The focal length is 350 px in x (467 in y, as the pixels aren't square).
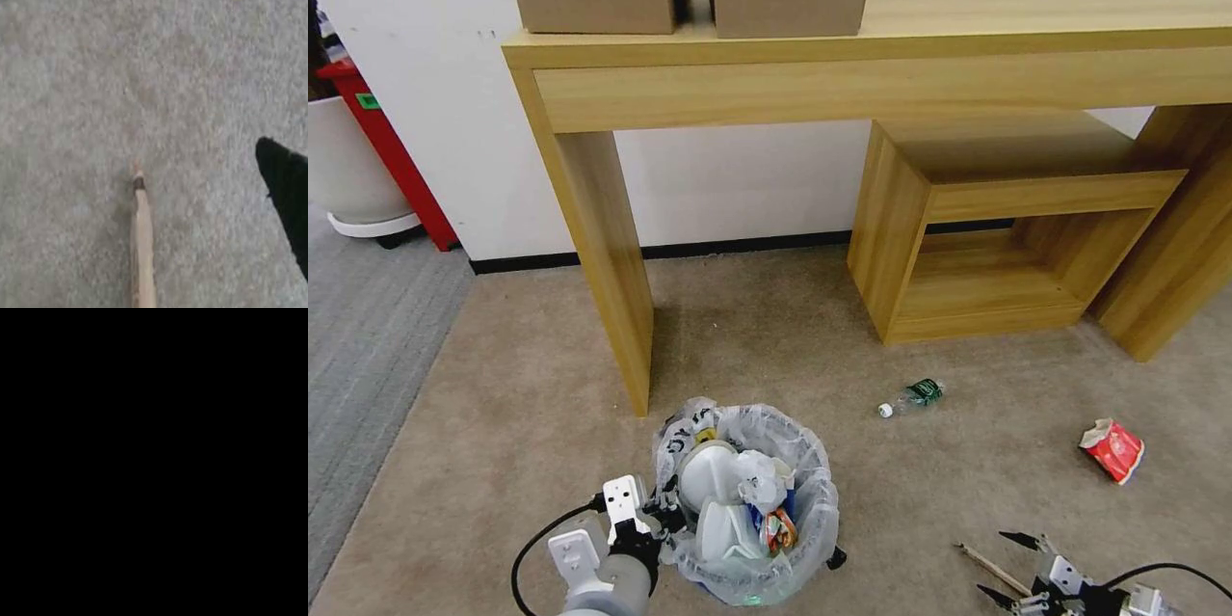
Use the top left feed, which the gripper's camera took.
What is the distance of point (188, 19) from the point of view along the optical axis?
279mm

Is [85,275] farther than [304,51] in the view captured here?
No

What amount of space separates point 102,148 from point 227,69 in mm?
110

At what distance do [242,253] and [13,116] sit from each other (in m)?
0.155

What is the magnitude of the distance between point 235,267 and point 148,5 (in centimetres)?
15.9

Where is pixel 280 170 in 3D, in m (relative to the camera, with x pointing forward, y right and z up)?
(0.115, 0.038, -0.004)

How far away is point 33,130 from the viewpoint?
21.0 cm

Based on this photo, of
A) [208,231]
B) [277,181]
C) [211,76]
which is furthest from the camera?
[211,76]

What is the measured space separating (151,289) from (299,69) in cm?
18.4

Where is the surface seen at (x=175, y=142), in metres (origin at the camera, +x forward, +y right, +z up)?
(0.235, 0.013, 0.005)

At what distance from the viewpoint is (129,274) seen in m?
0.196

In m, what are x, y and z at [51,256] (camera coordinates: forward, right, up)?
(0.186, -0.057, -0.043)

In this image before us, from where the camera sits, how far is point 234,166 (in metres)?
0.241

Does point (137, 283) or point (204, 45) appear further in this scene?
point (204, 45)

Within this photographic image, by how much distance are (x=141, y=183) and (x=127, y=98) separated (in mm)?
54

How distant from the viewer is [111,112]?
0.230m

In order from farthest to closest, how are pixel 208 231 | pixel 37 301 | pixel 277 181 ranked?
pixel 208 231 → pixel 37 301 → pixel 277 181

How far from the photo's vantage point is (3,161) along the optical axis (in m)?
0.197

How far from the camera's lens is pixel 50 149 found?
0.684 ft

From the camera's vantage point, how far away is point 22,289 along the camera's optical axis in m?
0.175

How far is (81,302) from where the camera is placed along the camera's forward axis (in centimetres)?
18.3

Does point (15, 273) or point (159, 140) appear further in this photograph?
point (159, 140)

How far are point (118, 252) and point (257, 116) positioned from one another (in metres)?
0.128
